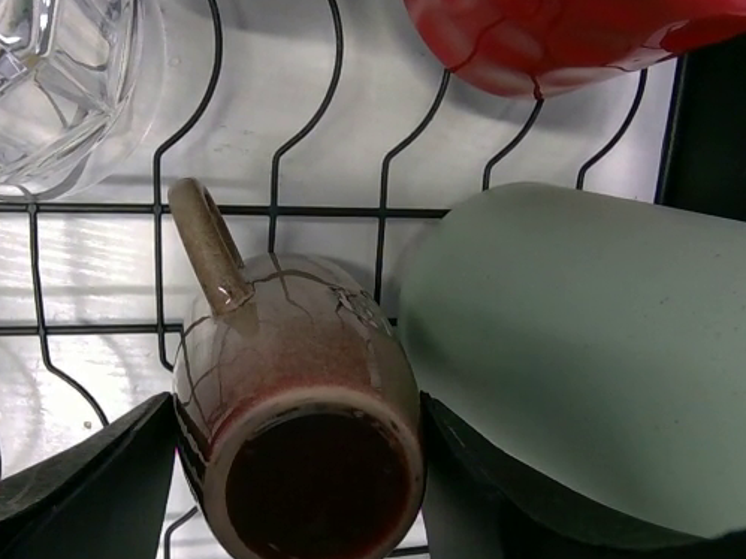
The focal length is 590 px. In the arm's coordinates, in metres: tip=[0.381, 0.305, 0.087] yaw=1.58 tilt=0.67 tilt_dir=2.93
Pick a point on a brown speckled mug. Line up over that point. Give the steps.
Brown speckled mug: at (301, 432)
Going straight down, the gripper lands at: (294, 412)
Error right in the image ≈ -0.004 m
Error up in the image ≈ 0.009 m (measured parallel to the ground, though from here the point appears below the landing spot)
Image right, in the arm's axes = (cos(yaw), sin(yaw)) = (cos(1.58), sin(1.58)) = (-0.009, 1.000)
Image up, in the arm's axes = (-sin(yaw), cos(yaw)) = (-1.000, -0.009)
Move = error right × image right + error up × image up = -0.004 × (-0.009, 1.000) + 0.009 × (-1.000, -0.009) = (-0.009, -0.004) m
Goal = tip + move = (0.381, 0.305) + (-0.009, -0.004) = (0.372, 0.301) m
Distance to move = √((-0.009)² + (-0.004)²) = 0.010 m
Lined up to begin with (within 0.02 m)? 0.010 < 0.02, so yes
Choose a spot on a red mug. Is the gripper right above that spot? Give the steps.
Red mug: at (543, 29)
Going straight down, the gripper lands at: (294, 412)
Error right in the image ≈ 0.062 m
Error up in the image ≈ 0.093 m
Image right, in the arm's axes = (cos(yaw), sin(yaw)) = (cos(1.58), sin(1.58)) = (-0.009, 1.000)
Image up, in the arm's axes = (-sin(yaw), cos(yaw)) = (-1.000, -0.009)
Move = error right × image right + error up × image up = 0.062 × (-0.009, 1.000) + 0.093 × (-1.000, -0.009) = (-0.094, 0.061) m
Goal = tip + move = (0.381, 0.305) + (-0.094, 0.061) = (0.287, 0.366) m
Distance to move = √((-0.094)² + 0.061²) = 0.112 m
Lined up (within 0.02 m)? 0.112 ≥ 0.02, so no
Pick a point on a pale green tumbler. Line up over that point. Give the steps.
Pale green tumbler: at (603, 357)
Going straight down, the gripper lands at: (294, 412)
Error right in the image ≈ 0.055 m
Error up in the image ≈ 0.021 m
Image right, in the arm's axes = (cos(yaw), sin(yaw)) = (cos(1.58), sin(1.58)) = (-0.009, 1.000)
Image up, in the arm's axes = (-sin(yaw), cos(yaw)) = (-1.000, -0.009)
Move = error right × image right + error up × image up = 0.055 × (-0.009, 1.000) + 0.021 × (-1.000, -0.009) = (-0.021, 0.055) m
Goal = tip + move = (0.381, 0.305) + (-0.021, 0.055) = (0.360, 0.360) m
Distance to move = √((-0.021)² + 0.055²) = 0.059 m
Lined up to begin with (within 0.02 m)? 0.059 ≥ 0.02, so no
